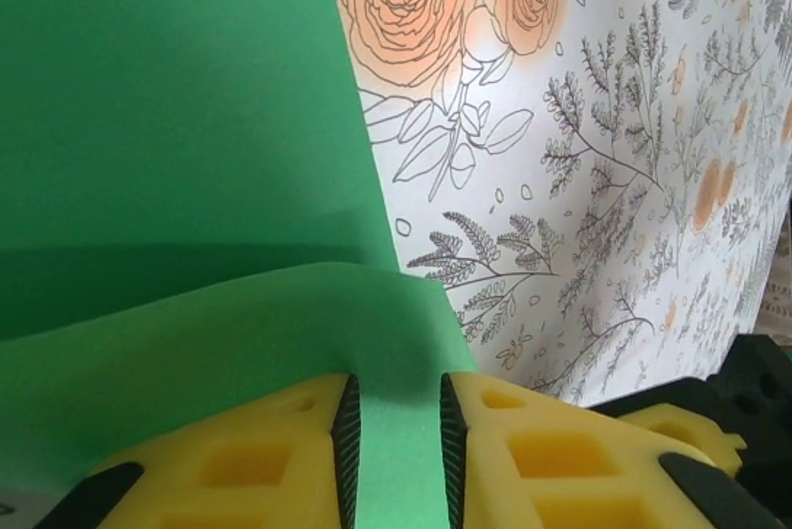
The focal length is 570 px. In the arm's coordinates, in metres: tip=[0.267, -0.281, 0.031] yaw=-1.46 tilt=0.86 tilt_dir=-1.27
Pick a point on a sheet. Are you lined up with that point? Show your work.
Sheet: pixel (137, 174)
Spot straight below the gripper: (382, 387)
Offset right in the picture ≈ -0.031 m
Offset up in the picture ≈ 0.043 m
Picture right, in the arm's axes = (cos(yaw), sin(yaw)) = (cos(-1.46), sin(-1.46)) = (0.111, -0.994)
Picture up, in the arm's axes = (-sin(yaw), cos(yaw)) = (0.994, 0.111)
Move = offset right × picture right + offset up × picture up = -0.031 × (0.111, -0.994) + 0.043 × (0.994, 0.111) = (0.039, 0.036) m
New position = tip + move = (0.267, -0.281) + (0.039, 0.036) = (0.306, -0.245) m
Length of the move = √(0.039² + 0.036²) = 0.053 m
Lined up (within 0.02 m)? 0.053 ≥ 0.02, so no
